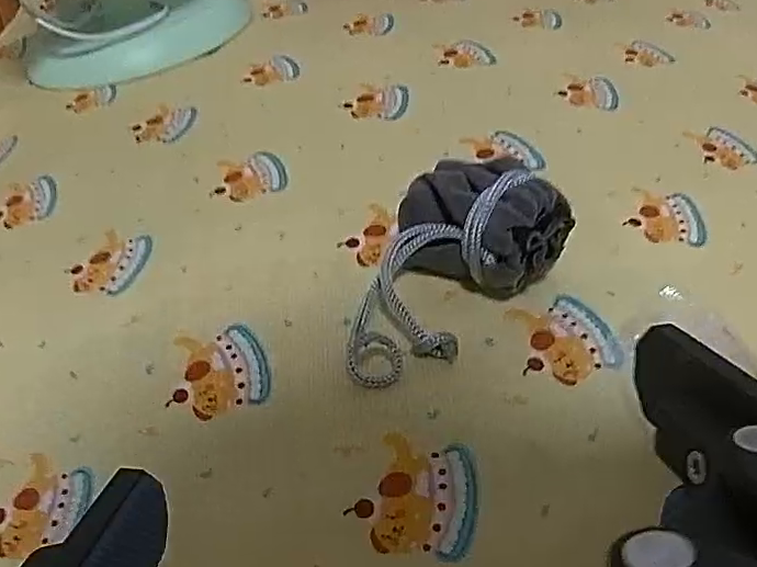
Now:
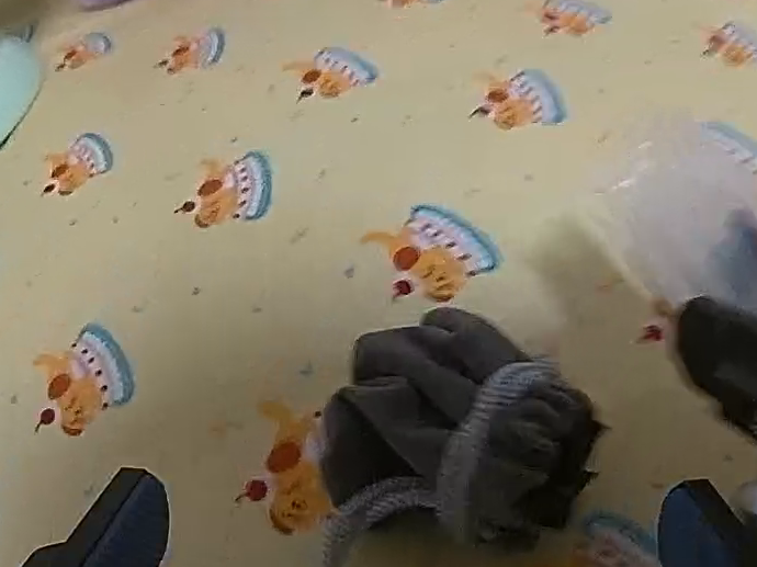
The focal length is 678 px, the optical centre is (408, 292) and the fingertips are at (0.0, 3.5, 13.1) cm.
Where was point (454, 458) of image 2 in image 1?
[476, 210]
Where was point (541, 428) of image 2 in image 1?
[532, 195]
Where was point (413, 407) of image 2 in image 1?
[463, 184]
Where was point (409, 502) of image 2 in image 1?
[443, 235]
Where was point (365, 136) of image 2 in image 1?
[478, 91]
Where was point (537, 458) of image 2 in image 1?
[527, 210]
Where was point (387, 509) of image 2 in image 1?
[427, 238]
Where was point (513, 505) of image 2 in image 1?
[507, 231]
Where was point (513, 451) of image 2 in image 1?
[514, 202]
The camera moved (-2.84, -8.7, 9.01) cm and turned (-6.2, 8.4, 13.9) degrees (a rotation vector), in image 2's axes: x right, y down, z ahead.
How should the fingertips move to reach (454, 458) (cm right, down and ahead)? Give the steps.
Same point in image 1: (476, 210)
Lens distortion: small
Corrected for the turn = (476, 210) rotated by (6.2, -8.4, -13.9) degrees = (347, 133)
Parallax in y = 133 - 458 = -325 px
Pixels from centre = 133 - 292 = -159 px
Depth = (focal length * move down - pixels from centre * move ahead) / parallax = (678 * (-8.7) - (-159) * 9.01) / (-325) = (-5898.6 - (-1432.59)) / (-325) = -4466.01 / (-325) = 13.7 cm
Right of the camera = (x - centre x) * depth / focal length = (454 - 408) * 13.7 / 678 = 0.9 cm
Down from the camera = (y - centre y) * depth / focal length = (458 - 292) * 13.7 / 678 = 3.4 cm
Offset = (right, down, depth) - fingertips = (0.9, 3.4, 13.7) - (0.0, 3.5, 13.1) = (0.9, -0.1, 0.6) cm
Between the fingers? maybe
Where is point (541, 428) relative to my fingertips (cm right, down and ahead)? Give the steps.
Same point in image 1: (532, 195)
Lens distortion: small
Corrected for the turn = (532, 195) rotated by (6.2, -8.4, -13.9) degrees = (398, 106)
Parallax in y = 106 - 428 = -322 px
Pixels from centre = 106 - 292 = -186 px
Depth = (focal length * move down - pixels from centre * move ahead) / parallax = (678 * (-8.7) - (-186) * 9.01) / (-322) = (-5898.6 - (-1675.86)) / (-322) = -4222.74 / (-322) = 13.1 cm
Right of the camera = (x - centre x) * depth / focal length = (541 - 408) * 13.1 / 678 = 2.6 cm
Down from the camera = (y - centre y) * depth / focal length = (428 - 292) * 13.1 / 678 = 2.6 cm
Offset = (right, down, depth) - fingertips = (2.6, 2.6, 13.1) - (0.0, 3.5, 13.1) = (2.6, -0.9, 0.0) cm
Between the fingers? maybe
